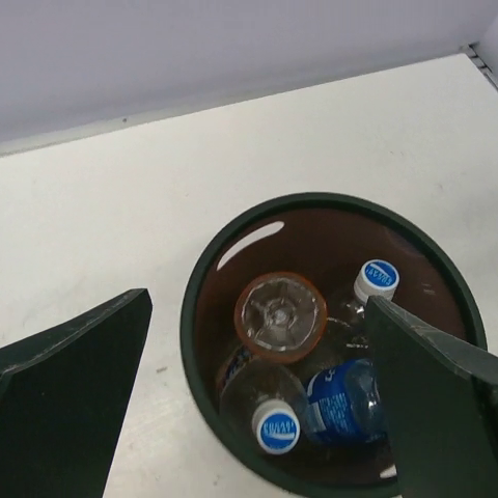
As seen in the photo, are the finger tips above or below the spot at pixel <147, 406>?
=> above
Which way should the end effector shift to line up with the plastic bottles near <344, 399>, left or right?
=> right
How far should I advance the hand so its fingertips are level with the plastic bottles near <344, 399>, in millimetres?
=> about 30 mm
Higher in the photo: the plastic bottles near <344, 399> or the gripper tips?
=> the gripper tips
